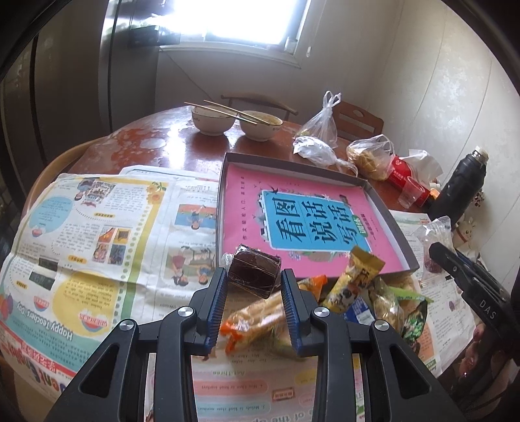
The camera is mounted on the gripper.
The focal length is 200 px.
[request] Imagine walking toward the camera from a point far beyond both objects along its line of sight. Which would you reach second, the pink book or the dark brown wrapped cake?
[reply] the dark brown wrapped cake
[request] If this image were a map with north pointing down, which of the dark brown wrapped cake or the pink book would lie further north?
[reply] the dark brown wrapped cake
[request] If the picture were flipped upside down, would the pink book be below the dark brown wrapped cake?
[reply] yes
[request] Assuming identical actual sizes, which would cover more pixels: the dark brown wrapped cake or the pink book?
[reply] the dark brown wrapped cake
